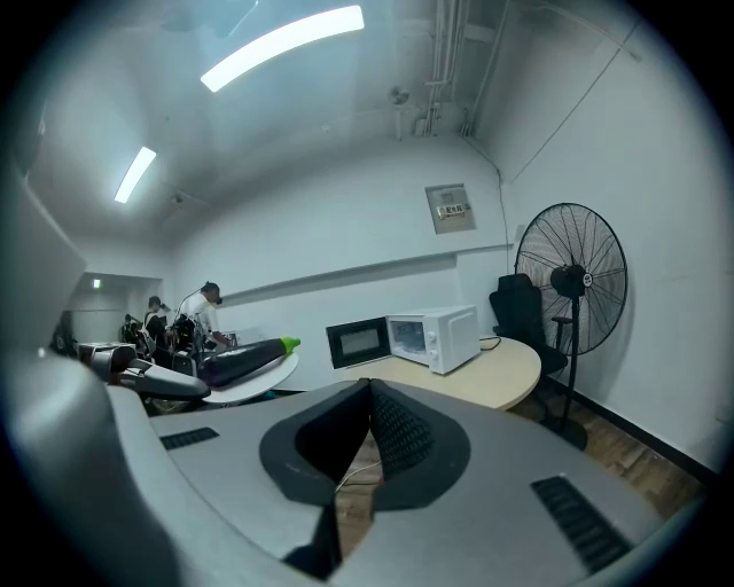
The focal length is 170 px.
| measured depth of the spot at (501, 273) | 159 cm. |
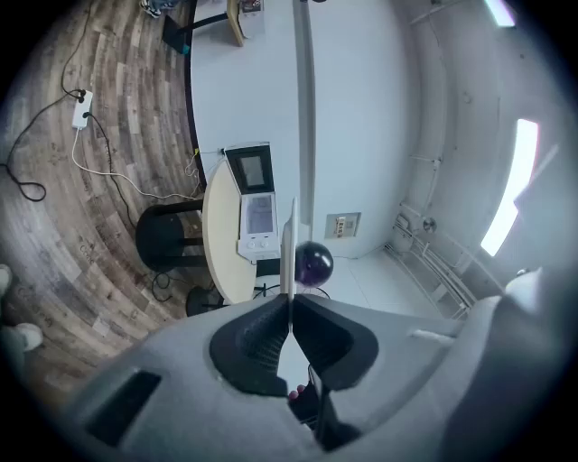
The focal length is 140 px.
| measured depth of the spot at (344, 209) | 186 cm. |
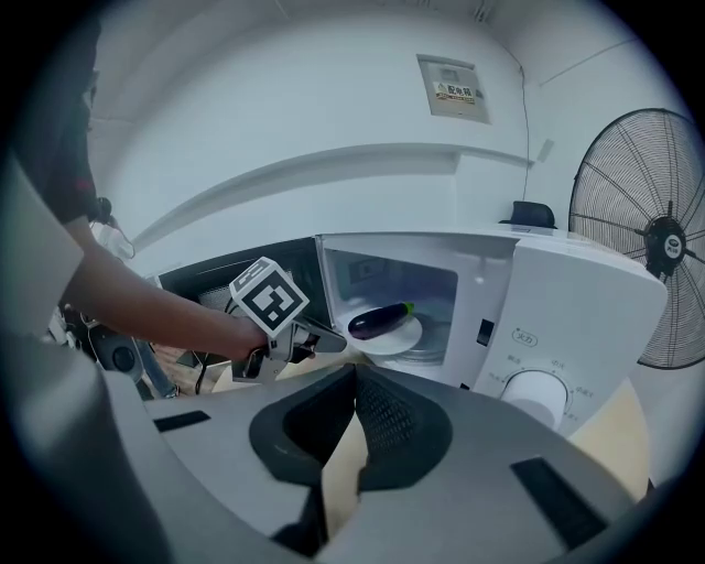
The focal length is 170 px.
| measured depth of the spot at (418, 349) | 27 cm. |
